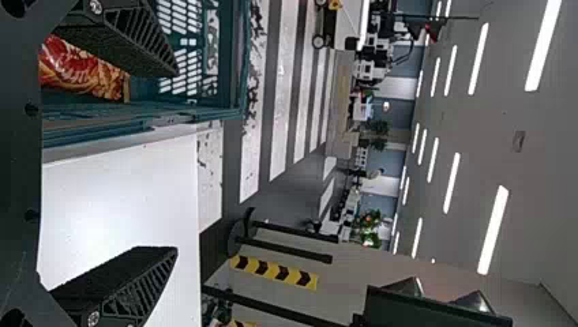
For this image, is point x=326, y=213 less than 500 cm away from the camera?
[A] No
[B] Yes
[A] No
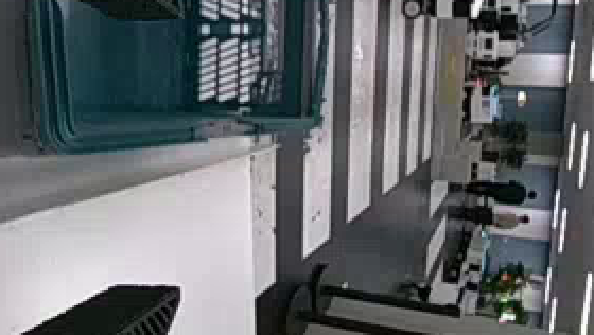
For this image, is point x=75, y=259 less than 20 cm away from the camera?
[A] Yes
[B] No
[B] No
